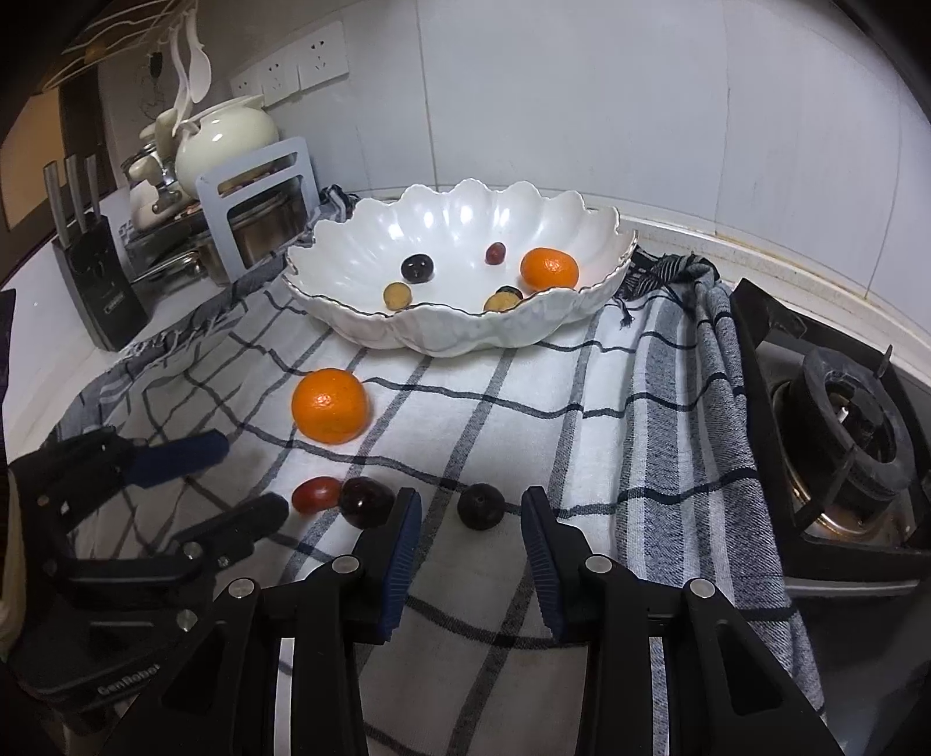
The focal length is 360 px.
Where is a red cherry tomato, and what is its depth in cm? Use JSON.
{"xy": [316, 495], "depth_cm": 16.5}
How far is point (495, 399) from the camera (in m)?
0.22
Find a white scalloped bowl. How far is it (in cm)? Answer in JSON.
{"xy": [443, 339], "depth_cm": 19.1}
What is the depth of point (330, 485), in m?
0.17
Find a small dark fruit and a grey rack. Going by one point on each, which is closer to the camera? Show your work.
Small dark fruit: pixel (480, 506), depth ~ 15.7 cm
Grey rack: pixel (262, 203), depth ~ 35.8 cm
Comparison: 15.7 < 35.8
Answer: small dark fruit
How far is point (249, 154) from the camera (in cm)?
29.1
